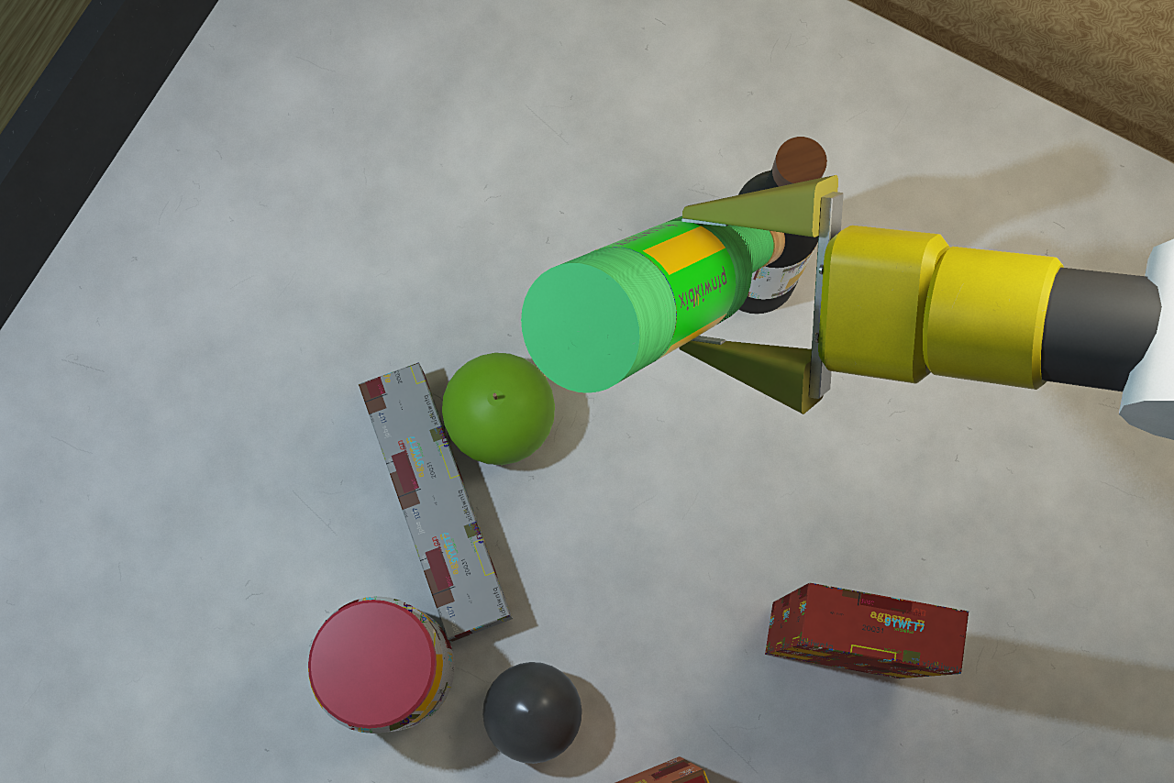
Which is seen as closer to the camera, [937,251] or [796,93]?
[937,251]

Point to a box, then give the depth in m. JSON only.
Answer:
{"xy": [867, 633], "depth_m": 0.848}

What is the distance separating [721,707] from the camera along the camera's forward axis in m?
1.007

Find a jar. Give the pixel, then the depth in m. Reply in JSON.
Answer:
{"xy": [381, 666], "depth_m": 0.903}

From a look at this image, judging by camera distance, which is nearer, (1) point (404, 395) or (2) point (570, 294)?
(2) point (570, 294)

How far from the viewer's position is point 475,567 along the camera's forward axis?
98.9cm

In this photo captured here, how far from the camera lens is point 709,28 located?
111.5 centimetres

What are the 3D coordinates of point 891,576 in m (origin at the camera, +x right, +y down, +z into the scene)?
(0.215, 0.131, 1.026)

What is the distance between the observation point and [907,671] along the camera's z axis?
2.999 ft

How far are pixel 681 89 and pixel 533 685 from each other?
1.518 ft

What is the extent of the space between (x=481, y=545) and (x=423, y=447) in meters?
0.079

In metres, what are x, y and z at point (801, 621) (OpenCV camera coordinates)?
(0.127, 0.137, 0.861)

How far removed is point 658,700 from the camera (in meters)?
1.008

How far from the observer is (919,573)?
1.027 metres

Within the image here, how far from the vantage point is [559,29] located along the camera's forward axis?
1114 millimetres

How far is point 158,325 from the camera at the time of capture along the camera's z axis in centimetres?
106.4

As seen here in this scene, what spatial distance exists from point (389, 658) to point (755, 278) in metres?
0.350

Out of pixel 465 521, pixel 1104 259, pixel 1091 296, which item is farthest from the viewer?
pixel 1104 259

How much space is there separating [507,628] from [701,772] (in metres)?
0.257
